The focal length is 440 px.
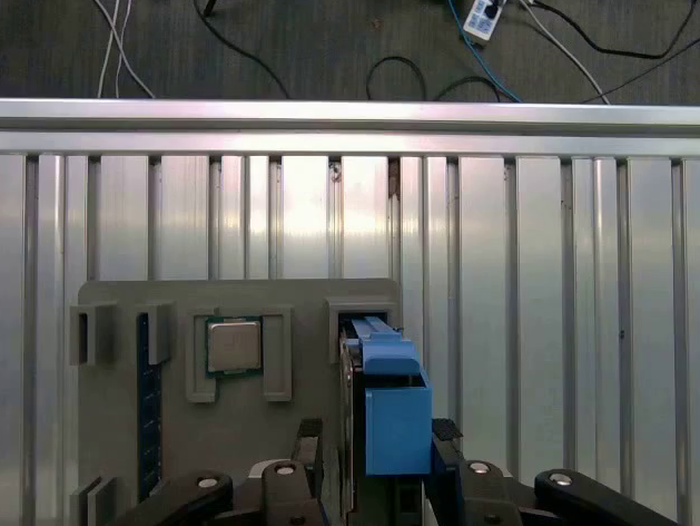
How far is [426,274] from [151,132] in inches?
8.17

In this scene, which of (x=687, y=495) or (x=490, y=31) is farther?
(x=490, y=31)

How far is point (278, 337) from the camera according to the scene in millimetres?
276

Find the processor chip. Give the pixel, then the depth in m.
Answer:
(232, 348), 0.271 m

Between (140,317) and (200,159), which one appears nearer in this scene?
(140,317)

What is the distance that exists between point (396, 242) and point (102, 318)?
19.2 cm

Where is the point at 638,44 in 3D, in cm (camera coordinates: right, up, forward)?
(78.9, 59.9, 121.0)

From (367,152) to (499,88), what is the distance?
3.389 feet

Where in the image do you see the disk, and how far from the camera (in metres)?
(392,385), 0.139 metres

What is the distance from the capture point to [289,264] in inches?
11.55

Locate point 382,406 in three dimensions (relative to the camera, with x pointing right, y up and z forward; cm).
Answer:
(1.0, -4.4, 13.4)

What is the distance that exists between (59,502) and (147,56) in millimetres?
1153

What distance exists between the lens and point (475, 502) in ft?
0.310

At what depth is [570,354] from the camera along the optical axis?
0.303 meters

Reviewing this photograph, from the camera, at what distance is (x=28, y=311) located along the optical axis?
0.285m

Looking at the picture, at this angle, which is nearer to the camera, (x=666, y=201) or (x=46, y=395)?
(x=46, y=395)

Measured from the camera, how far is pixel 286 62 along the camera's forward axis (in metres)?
1.151

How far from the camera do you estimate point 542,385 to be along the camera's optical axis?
30.0 cm

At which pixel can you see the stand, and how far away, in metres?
(236,440), 0.279 metres

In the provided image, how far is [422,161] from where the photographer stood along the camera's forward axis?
303 millimetres
